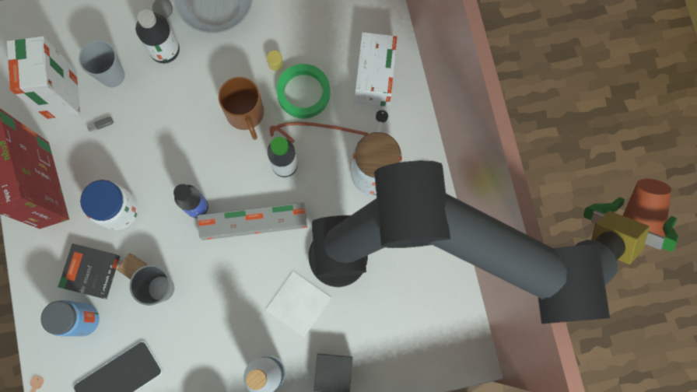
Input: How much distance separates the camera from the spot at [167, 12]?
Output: Approximately 1.41 meters.
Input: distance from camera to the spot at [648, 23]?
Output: Somewhere near 2.14 meters.
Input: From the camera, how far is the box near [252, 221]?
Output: Somewhere near 1.33 meters.
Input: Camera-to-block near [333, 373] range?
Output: It's about 1.25 meters away.
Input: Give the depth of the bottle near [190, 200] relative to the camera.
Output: It's about 1.25 meters away.
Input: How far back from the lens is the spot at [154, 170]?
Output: 1.38 meters from the camera.
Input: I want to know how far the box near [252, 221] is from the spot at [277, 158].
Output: It comes to 0.14 meters.
